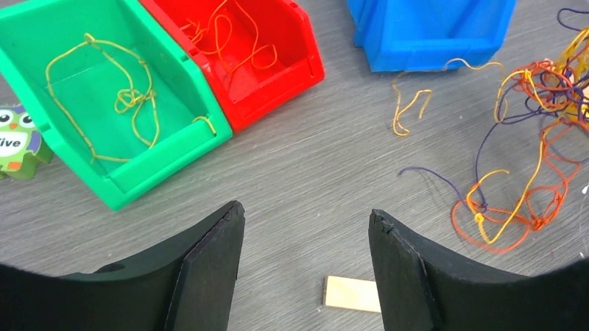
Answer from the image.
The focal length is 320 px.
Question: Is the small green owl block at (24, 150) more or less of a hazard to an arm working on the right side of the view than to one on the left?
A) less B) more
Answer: A

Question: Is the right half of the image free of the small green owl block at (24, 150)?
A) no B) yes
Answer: B

